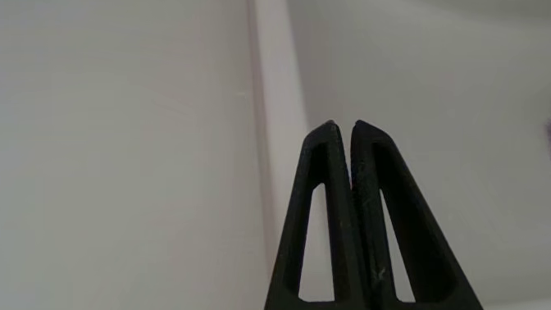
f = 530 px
Along the camera's viewing axis, the counter at <19, 149> is 29.0 cm out.
Of point <467, 241> and point <323, 6>, the camera is farther from point <323, 6>.
The image puts point <521, 70> at a depth of 38.4 cm.
